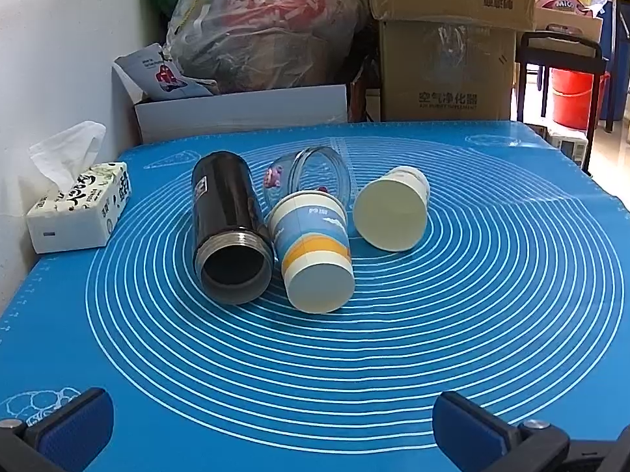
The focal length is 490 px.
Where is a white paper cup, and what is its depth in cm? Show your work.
Position in the image: (308, 222)
Endpoints: (280, 261), (348, 242)
Size in the image = √((348 − 280)² + (261 − 242)²) = 71 px
True size ≈ 5.6 cm
Depth = focal length × true size / size in the image = 490 × 5.6 / 71 = 38.6 cm
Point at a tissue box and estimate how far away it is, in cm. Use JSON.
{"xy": [80, 218], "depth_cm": 48.5}
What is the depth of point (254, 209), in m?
0.427
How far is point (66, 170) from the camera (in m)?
0.512
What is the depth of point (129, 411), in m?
0.313
